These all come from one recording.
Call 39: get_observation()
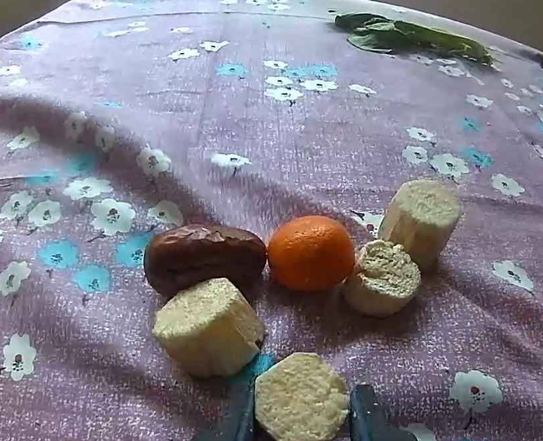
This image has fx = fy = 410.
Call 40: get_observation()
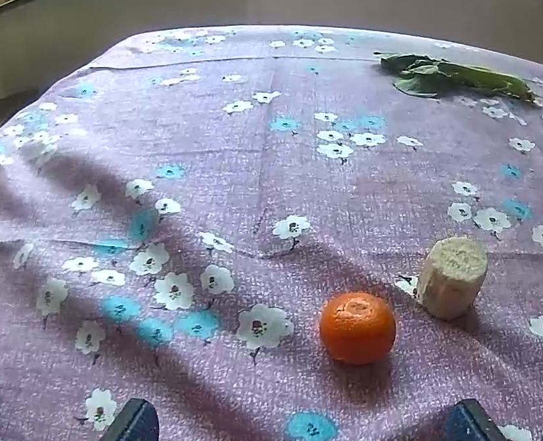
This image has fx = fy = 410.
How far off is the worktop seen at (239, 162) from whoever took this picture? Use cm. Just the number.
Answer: 31.4
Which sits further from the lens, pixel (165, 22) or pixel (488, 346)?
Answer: pixel (165, 22)
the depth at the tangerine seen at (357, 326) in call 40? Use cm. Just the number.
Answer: 16.8
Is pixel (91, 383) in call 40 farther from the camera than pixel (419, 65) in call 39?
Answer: No.
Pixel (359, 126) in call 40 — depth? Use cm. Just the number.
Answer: 35.1
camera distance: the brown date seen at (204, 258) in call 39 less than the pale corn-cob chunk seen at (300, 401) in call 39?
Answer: No.
